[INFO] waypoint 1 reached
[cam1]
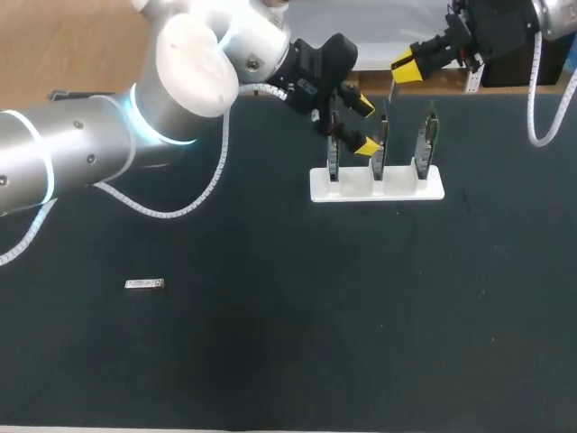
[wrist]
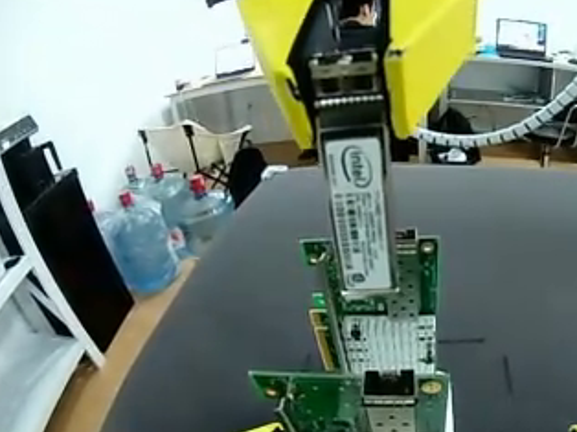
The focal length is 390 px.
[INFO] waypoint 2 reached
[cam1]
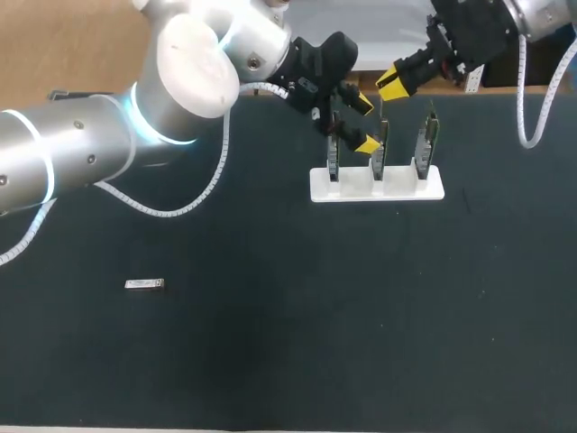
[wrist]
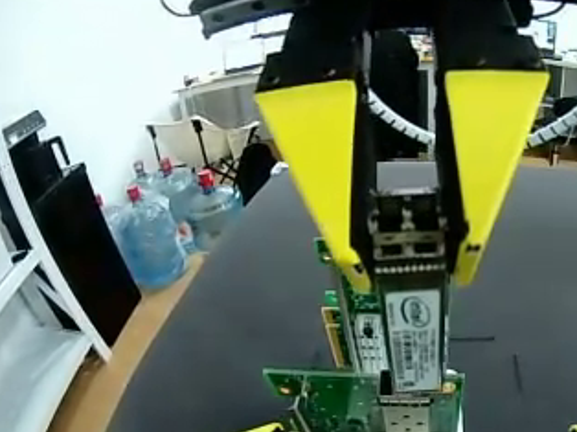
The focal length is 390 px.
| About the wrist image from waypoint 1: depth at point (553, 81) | 1977 mm |
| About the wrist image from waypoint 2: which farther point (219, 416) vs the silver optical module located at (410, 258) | point (219, 416) |
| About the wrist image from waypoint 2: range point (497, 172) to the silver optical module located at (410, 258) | 33 mm |
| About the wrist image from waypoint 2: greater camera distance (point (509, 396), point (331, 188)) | point (509, 396) |
